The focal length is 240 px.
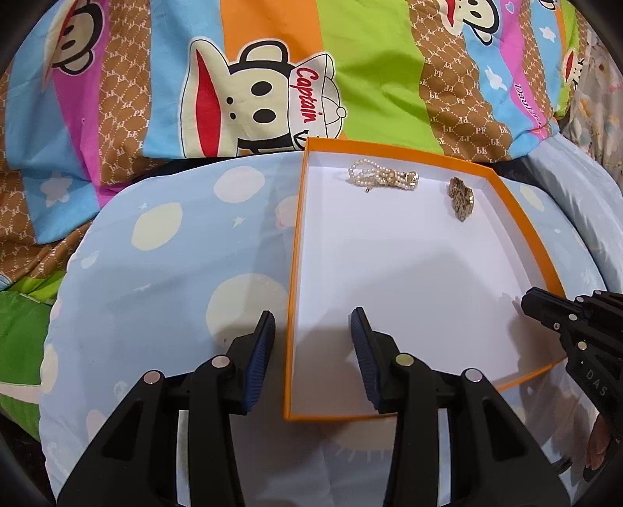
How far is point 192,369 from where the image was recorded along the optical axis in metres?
0.11

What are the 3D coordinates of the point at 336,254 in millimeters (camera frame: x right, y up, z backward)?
(16, -1, -157)

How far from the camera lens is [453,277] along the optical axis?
5.90 inches

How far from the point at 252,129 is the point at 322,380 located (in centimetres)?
26.0

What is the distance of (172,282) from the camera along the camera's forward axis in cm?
14.2

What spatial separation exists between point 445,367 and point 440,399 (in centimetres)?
6.1

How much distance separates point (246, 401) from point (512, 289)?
20.1 centimetres

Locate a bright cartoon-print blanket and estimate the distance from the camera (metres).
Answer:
(273, 98), 0.239 metres

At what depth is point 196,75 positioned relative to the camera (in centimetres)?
20.8

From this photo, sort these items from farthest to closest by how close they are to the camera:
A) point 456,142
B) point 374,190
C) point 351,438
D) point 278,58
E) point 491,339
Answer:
point 456,142
point 278,58
point 374,190
point 491,339
point 351,438

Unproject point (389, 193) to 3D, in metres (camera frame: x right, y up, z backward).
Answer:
(0.068, 0.053, -0.197)

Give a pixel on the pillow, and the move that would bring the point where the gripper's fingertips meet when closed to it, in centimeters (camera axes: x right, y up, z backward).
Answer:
[175, 254], offset (-9.9, 3.4, -2.5)

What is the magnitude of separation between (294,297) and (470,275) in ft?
0.43

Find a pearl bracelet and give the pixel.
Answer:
(384, 179)

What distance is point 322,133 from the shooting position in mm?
267

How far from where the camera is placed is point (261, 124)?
24.3cm

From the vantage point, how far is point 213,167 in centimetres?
21.7

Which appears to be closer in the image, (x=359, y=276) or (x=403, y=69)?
(x=359, y=276)

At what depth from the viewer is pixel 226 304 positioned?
0.14 meters

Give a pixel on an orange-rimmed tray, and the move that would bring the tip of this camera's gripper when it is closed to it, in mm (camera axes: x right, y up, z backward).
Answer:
(389, 273), offset (52, 22, -20)

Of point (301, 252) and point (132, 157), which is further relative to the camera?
point (132, 157)

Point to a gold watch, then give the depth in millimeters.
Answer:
(461, 197), 186 millimeters
